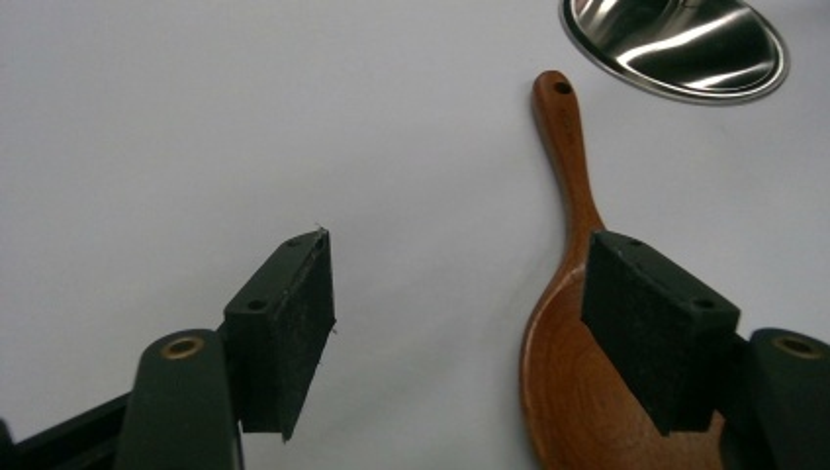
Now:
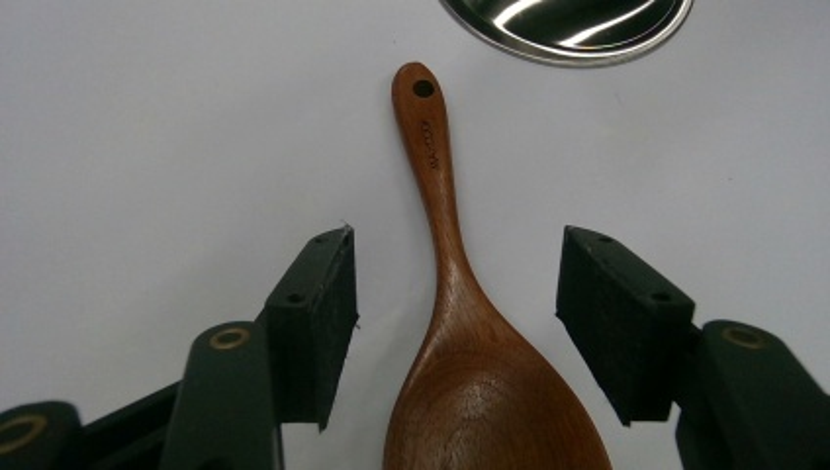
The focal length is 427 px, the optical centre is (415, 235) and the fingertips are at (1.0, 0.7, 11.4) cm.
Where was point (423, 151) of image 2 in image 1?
[563, 131]
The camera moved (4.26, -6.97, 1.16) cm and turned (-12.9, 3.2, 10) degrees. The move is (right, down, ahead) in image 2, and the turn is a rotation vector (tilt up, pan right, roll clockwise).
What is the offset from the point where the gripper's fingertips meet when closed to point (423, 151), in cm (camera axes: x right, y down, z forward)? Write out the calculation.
Match in image 1: (563, 131)
Lens distortion: small
Corrected for the turn = (563, 131) rotated by (12.9, -3.2, -10) degrees = (519, 0)
Shift in y = 0 - 151 = -151 px
Pixels from centre = 0 - 235 = -235 px
Depth = (focal length * move down - pixels from centre * move ahead) / shift = (427 * (-6.97) - (-235) * 1.16) / (-151) = (-2976.19 - (-272.6)) / (-151) = -2703.59 / (-151) = 17.9 cm
Right of the camera = (x - centre x) * depth / focal length = (423 - 415) * 17.9 / 427 = 0.3 cm
Down from the camera = (y - centre y) * depth / focal length = (151 - 235) * 17.9 / 427 = -3.5 cm
From the fingertips = (right, down, depth) - fingertips = (0.3, -3.5, 17.9) - (1.0, 0.7, 11.4) = (-0.7, -4.2, 6.5) cm
Is that point where the fingertips would close? no
